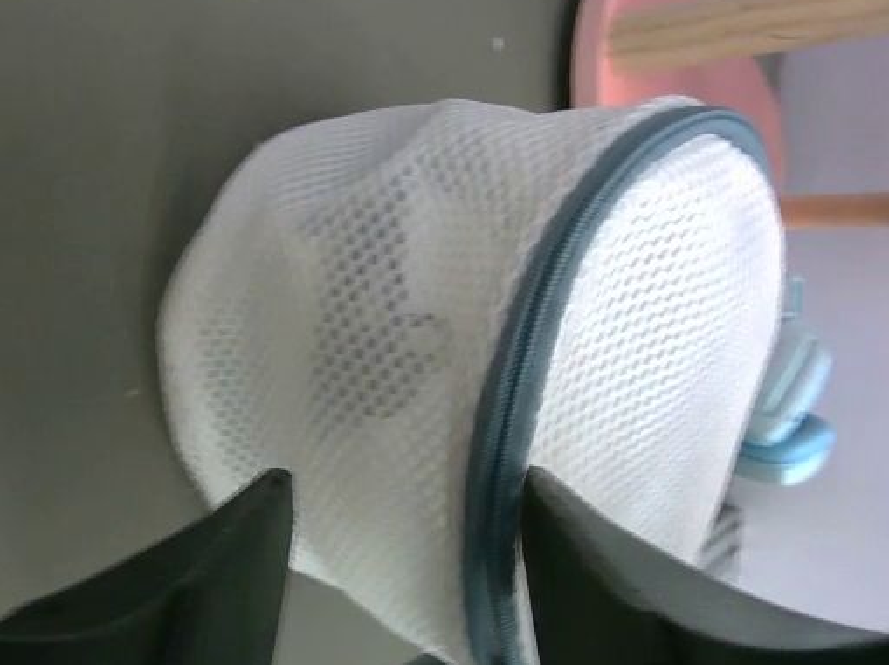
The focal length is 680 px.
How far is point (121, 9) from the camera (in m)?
0.186
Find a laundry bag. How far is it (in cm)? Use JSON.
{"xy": [427, 302], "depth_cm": 13.7}
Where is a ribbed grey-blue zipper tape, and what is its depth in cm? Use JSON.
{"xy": [503, 419], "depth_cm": 12.5}
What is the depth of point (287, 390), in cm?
16.0
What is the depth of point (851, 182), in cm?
69.3
